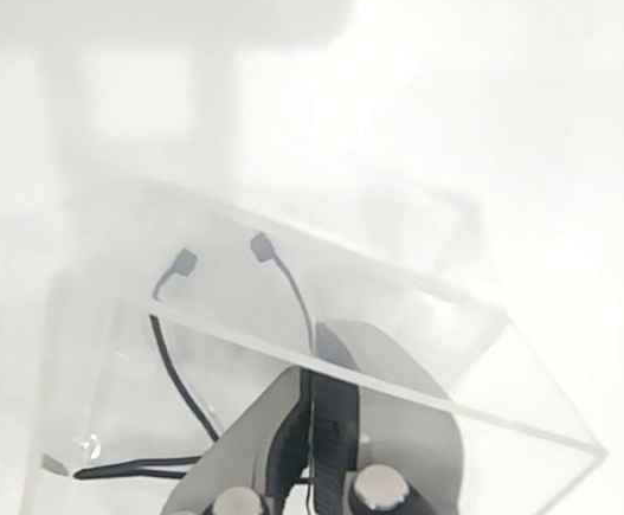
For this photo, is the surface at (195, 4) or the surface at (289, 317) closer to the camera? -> The surface at (195, 4)
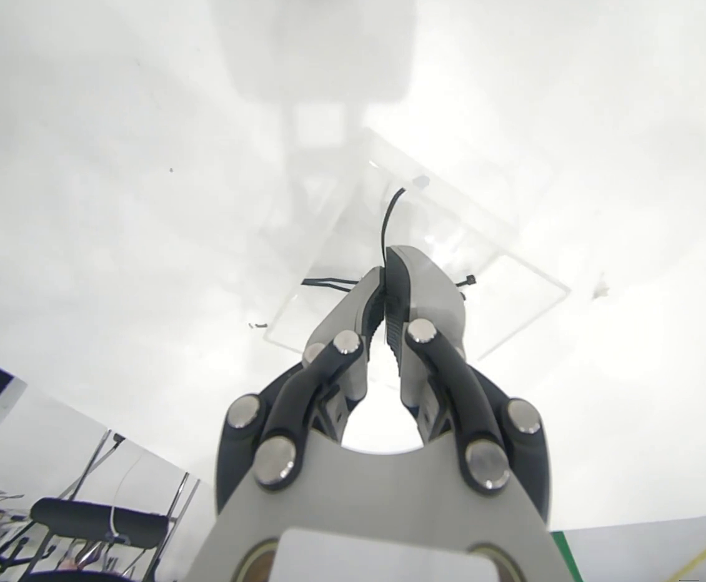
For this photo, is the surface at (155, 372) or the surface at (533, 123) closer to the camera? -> The surface at (533, 123)
